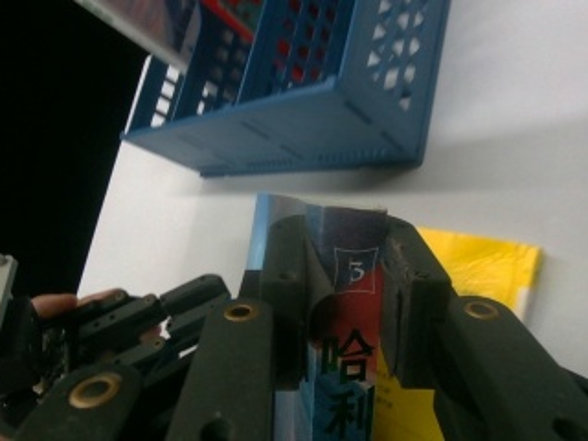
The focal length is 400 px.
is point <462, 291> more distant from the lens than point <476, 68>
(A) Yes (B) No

B

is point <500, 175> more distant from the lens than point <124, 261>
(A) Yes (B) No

B

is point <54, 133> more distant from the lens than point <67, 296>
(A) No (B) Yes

B

